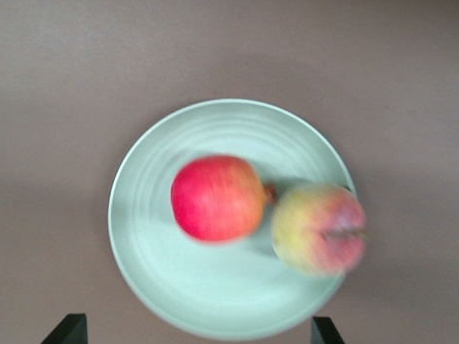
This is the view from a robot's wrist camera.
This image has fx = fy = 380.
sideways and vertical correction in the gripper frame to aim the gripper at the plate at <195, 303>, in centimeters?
left by 2.0; down by 8.1
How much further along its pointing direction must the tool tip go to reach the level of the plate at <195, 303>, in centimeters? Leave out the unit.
20.6
